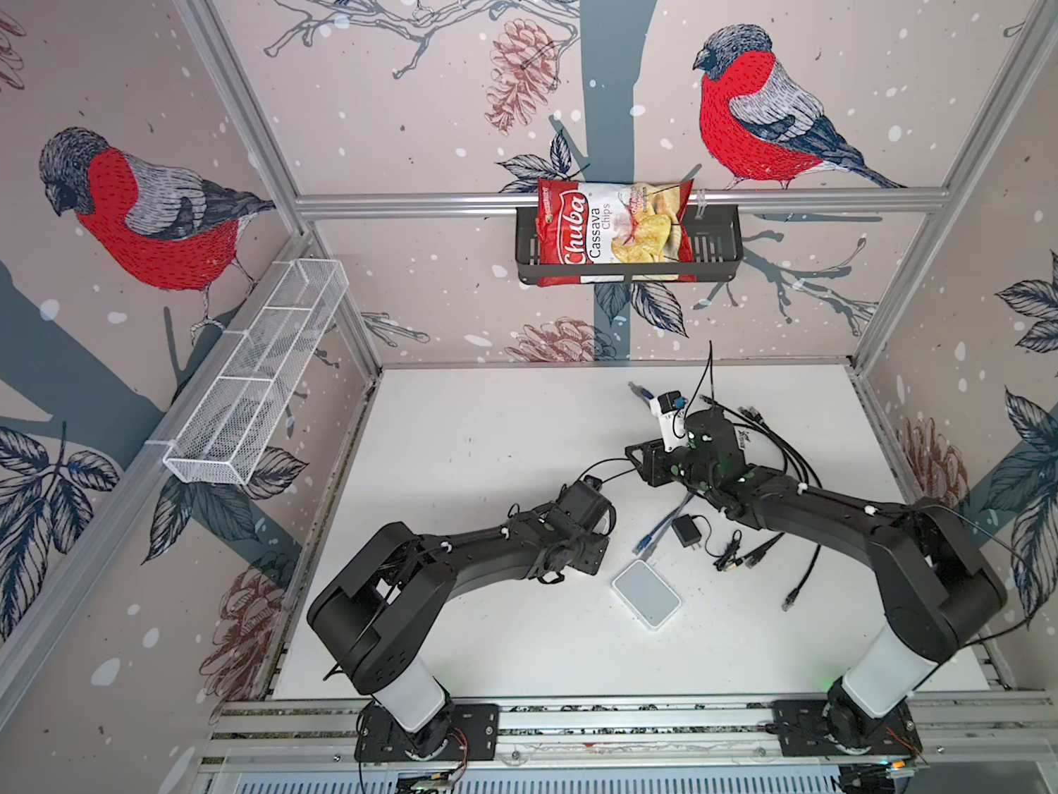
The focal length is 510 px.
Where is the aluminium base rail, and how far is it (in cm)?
(1029, 728), 75.8 cm
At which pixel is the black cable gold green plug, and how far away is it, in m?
(745, 412), 1.142 m
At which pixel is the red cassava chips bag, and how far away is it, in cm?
(578, 221), 90.7 cm
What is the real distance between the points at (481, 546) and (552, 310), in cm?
74.0
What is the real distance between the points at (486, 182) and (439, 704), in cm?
85.9
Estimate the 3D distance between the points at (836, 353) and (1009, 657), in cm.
70.7
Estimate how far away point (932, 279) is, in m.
1.038
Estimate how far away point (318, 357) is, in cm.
107.8
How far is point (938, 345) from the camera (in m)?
1.006
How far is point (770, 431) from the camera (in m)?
1.111
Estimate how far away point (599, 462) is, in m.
0.743
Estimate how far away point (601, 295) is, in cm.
116.8
